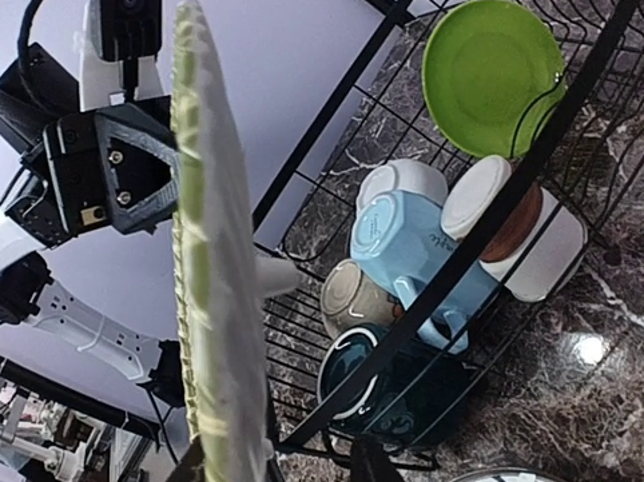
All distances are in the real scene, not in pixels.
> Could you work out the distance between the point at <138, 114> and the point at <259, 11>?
676 mm
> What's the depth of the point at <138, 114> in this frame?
196 mm
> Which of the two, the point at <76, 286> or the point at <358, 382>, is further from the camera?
the point at <76, 286>
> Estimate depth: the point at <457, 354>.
332 mm
